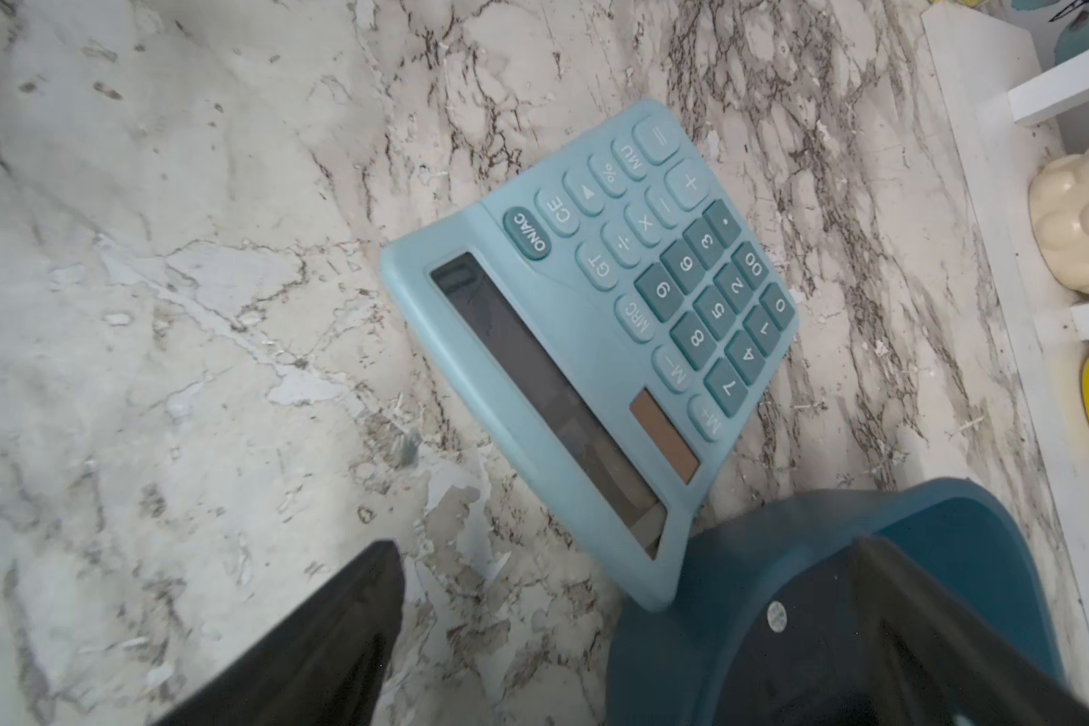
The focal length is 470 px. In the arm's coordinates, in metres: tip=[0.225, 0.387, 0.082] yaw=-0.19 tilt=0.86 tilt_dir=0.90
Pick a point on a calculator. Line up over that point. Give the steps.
Calculator: at (595, 302)
Where the gripper would land: (516, 522)
Error right in the picture ≈ 0.015 m
Error up in the picture ≈ 0.066 m
Picture right, in the arm's axes = (cos(yaw), sin(yaw)) = (cos(-0.19), sin(-0.19)) = (0.982, -0.189)
Picture up, in the arm's axes = (-sin(yaw), cos(yaw)) = (0.189, 0.982)
Move = error right · picture right + error up · picture up = 0.015 · (0.982, -0.189) + 0.066 · (0.189, 0.982) = (0.027, 0.062) m
Goal = tip + move = (0.225, 0.387) + (0.027, 0.062) = (0.252, 0.449) m
Length of the move = √(0.027² + 0.062²) = 0.068 m
Lined up already (within 0.02 m)? 0.068 ≥ 0.02, so no
